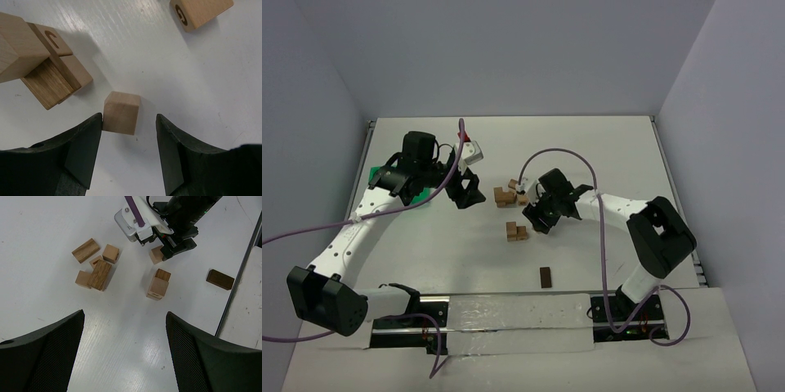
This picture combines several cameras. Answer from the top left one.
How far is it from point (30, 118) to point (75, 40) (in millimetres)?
102

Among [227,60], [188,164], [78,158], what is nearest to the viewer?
[188,164]

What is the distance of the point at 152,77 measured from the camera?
157 mm

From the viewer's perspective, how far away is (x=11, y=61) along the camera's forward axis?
3.35 inches

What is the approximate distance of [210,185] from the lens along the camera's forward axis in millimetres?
49

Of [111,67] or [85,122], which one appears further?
[111,67]

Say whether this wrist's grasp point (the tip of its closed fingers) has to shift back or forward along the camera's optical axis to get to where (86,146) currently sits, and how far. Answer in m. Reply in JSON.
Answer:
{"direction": "back", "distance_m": 0.044}

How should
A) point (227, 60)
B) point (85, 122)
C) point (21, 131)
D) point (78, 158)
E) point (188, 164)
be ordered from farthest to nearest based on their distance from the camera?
point (21, 131) → point (227, 60) → point (85, 122) → point (78, 158) → point (188, 164)

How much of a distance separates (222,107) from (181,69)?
58 mm

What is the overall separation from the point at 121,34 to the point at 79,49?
0.04 m

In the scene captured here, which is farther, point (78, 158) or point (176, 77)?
point (176, 77)

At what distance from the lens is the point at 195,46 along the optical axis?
0.15 meters

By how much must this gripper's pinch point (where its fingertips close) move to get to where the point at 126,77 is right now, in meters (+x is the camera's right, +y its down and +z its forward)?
(-0.003, -0.038, 0.009)

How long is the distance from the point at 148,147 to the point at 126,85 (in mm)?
75

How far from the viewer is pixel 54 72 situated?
0.12m

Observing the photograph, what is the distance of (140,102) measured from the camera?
16.5cm

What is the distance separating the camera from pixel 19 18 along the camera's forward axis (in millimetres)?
103

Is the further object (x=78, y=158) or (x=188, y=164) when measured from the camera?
(x=78, y=158)

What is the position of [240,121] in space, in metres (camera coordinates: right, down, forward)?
(0.109, 0.026, 0.164)

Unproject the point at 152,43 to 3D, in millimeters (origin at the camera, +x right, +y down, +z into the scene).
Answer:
(17, -50, 148)

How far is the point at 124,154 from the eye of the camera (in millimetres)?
185

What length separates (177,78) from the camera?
156mm

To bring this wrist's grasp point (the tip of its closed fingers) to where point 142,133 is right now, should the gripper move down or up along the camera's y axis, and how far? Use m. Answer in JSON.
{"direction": "down", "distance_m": 0.021}

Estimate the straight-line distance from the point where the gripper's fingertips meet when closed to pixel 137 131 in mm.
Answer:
33

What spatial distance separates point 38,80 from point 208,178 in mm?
123

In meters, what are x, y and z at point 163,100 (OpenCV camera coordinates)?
(0.030, 0.003, 0.163)

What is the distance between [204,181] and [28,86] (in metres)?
0.13
